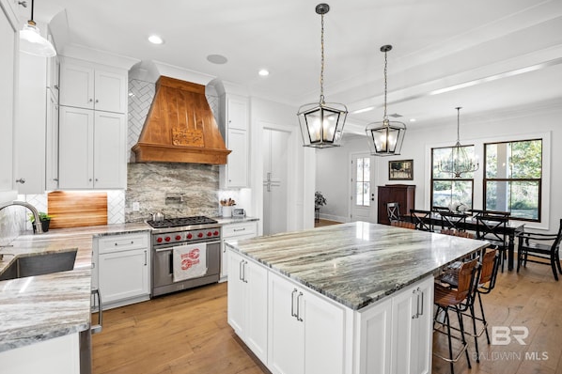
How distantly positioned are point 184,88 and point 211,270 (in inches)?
99.9

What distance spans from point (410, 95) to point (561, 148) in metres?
3.87

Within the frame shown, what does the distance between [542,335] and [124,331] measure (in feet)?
13.4

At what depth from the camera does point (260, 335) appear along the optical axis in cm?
210

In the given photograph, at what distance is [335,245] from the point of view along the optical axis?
246 centimetres

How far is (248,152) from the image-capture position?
171 inches

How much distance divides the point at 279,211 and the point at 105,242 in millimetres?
2977

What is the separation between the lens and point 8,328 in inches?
39.5

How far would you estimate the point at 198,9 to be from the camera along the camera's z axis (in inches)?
92.9

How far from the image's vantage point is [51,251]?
2070 millimetres

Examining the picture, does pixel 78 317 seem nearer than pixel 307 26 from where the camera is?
Yes

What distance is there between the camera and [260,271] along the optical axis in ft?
6.77

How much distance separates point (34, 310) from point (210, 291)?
2.58 metres

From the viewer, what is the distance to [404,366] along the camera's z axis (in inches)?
68.0

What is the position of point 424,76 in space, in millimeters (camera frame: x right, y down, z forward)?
(1792, -1387, 3390)

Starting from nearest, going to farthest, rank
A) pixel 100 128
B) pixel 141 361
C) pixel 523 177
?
1. pixel 141 361
2. pixel 100 128
3. pixel 523 177

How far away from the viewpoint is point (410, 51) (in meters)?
3.04

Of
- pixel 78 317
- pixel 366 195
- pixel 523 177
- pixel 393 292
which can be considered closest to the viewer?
pixel 78 317

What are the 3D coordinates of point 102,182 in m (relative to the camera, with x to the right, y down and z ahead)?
(-2.13, -0.05, 3.18)

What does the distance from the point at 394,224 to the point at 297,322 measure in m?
3.13

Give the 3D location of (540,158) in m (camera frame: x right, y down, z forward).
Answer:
(5.16, -0.57, 5.45)

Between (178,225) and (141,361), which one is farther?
(178,225)
